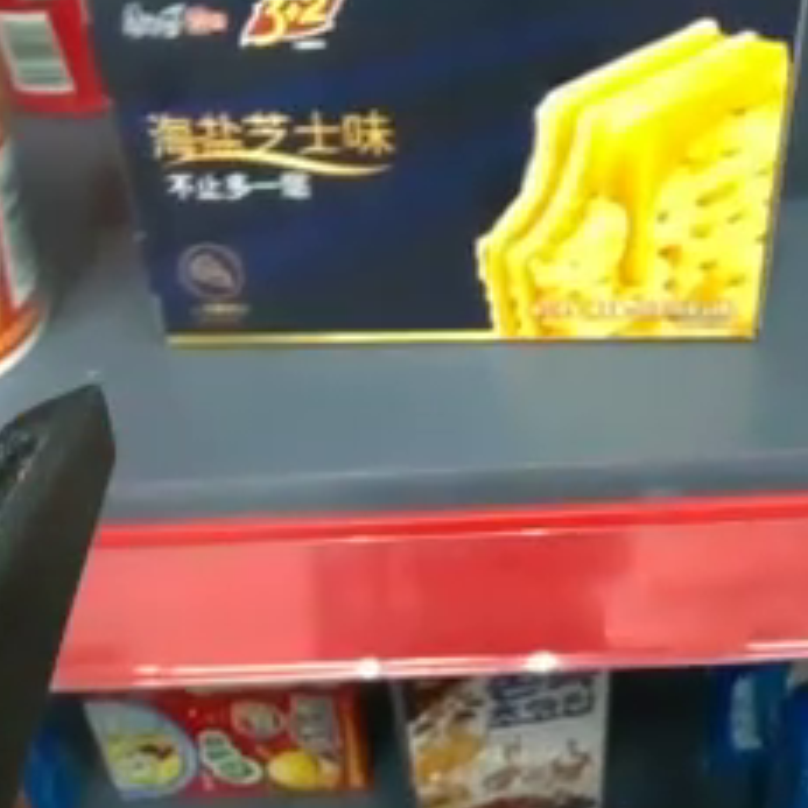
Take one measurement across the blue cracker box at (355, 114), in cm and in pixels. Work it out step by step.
True size ~ 15.5 cm
Edge pixels: (115, 117), (790, 111)
Size in pixels = sqrt((790 - 115)**2 + (117 - 111)**2) = 675 px
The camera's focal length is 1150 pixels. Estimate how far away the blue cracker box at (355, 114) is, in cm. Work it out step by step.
Distance = focal length * true size / size in pixels = 1150 * 15.5 / 675 = 26.4 cm
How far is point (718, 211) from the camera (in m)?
0.277
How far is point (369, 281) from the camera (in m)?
0.293
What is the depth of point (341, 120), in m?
0.263
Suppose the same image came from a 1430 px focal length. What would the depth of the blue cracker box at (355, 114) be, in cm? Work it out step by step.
Distance = focal length * true size / size in pixels = 1430 * 15.5 / 675 = 32.8 cm
